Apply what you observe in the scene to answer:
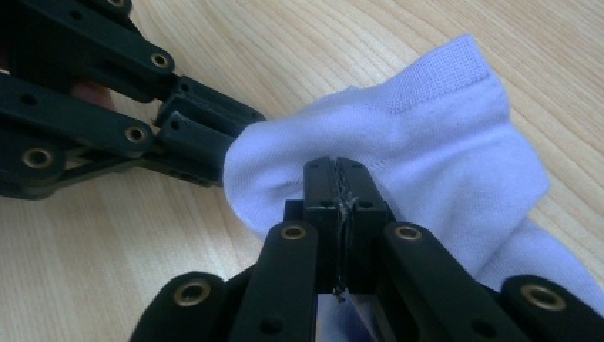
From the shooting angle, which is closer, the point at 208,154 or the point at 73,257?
the point at 208,154

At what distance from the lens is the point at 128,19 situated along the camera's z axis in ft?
0.330

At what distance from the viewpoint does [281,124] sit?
0.092 metres

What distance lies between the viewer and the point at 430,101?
0.091m

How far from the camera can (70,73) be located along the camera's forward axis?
9.7 centimetres

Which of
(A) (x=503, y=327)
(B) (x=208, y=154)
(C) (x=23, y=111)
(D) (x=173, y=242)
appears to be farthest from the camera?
(D) (x=173, y=242)

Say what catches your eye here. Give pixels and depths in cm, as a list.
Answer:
- sock [428,134]: 9.2 cm

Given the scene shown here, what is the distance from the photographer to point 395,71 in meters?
0.140

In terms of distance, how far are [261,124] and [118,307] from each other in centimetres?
9.3

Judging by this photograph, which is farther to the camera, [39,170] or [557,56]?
[557,56]

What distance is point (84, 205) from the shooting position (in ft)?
0.447

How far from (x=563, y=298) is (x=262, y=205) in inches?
2.78

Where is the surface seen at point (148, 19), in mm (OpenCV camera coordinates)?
(-87, -86, 174)

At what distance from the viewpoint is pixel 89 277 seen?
0.407 feet

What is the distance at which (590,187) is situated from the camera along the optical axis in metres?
0.111

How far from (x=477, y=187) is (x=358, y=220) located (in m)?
0.041

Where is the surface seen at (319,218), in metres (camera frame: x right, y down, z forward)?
(0.004, 0.011, 0.073)

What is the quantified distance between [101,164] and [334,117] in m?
0.067
